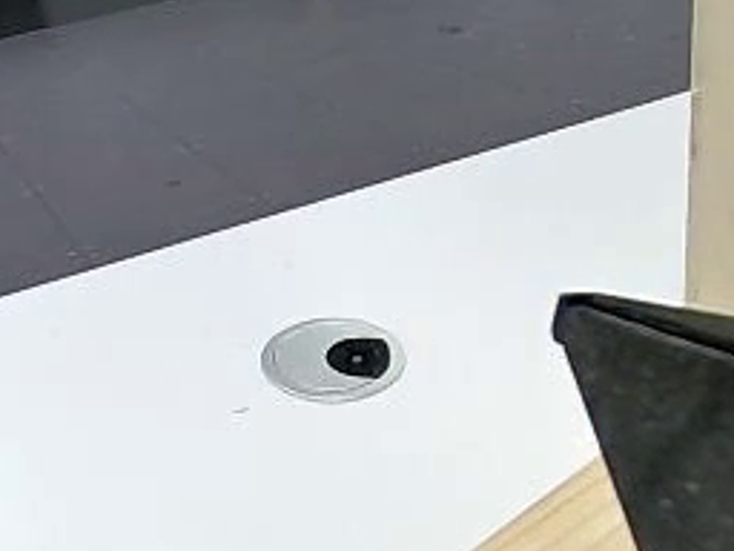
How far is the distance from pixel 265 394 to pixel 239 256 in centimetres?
13.6

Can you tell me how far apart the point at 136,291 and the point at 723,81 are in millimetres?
295

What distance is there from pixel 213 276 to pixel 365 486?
0.189 m

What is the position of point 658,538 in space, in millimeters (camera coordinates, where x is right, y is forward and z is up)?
(26, 86, -24)

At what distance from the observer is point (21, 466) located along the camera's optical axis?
13.22 inches

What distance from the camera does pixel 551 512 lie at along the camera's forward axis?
288 millimetres

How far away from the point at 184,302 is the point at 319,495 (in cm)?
16.4

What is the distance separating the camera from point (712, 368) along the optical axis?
77 millimetres

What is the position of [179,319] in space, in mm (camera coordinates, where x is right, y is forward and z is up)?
(-96, 435, -22)

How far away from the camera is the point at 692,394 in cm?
7.9

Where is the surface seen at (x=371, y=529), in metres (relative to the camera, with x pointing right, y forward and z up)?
(0.001, 0.305, -0.088)

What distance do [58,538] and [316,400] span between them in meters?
0.123

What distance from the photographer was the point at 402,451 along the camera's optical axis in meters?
0.343

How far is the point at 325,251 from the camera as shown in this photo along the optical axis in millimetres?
495

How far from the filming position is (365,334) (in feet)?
1.375

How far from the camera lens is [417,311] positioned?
43.7 cm

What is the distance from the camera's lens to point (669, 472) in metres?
0.083

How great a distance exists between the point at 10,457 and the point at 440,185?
327 millimetres
